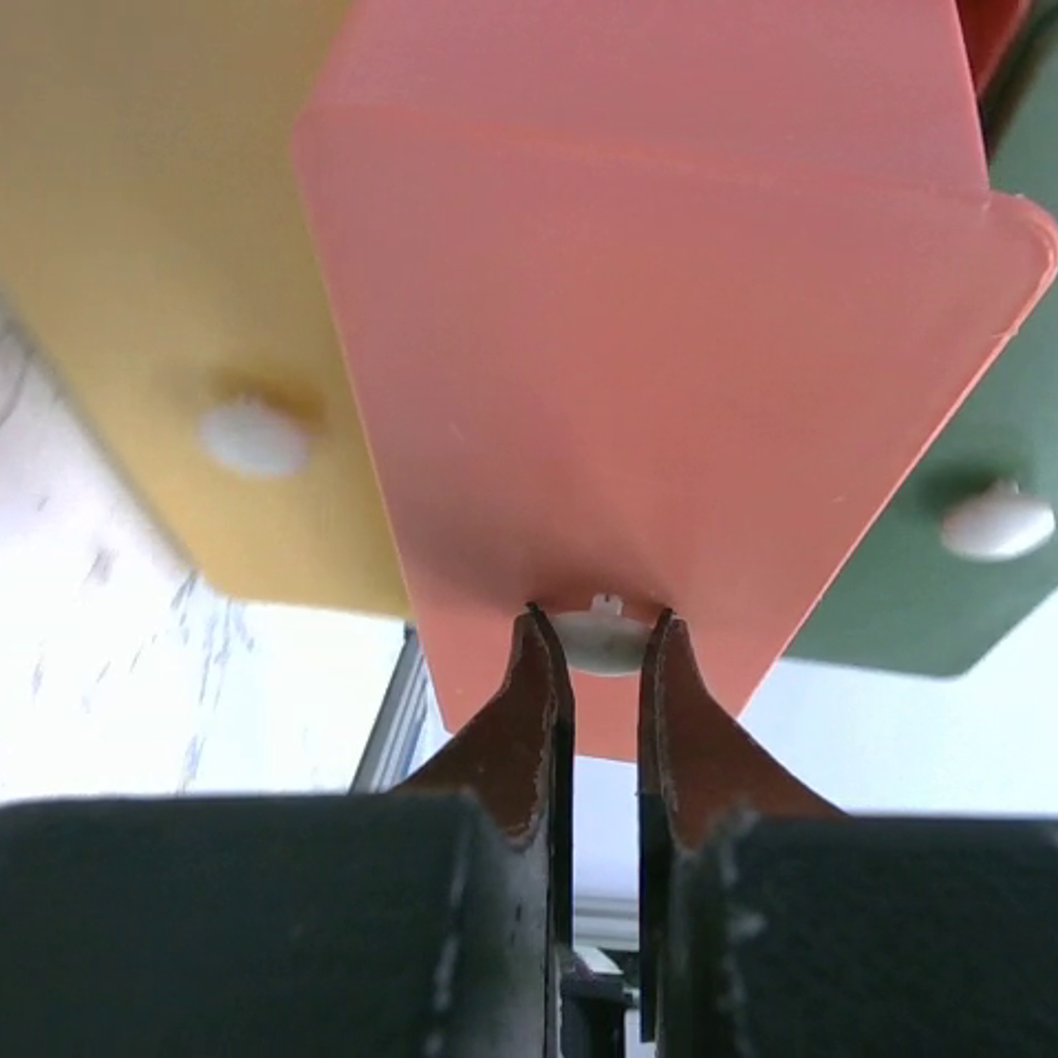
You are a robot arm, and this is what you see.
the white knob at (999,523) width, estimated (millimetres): 19
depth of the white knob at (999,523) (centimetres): 16
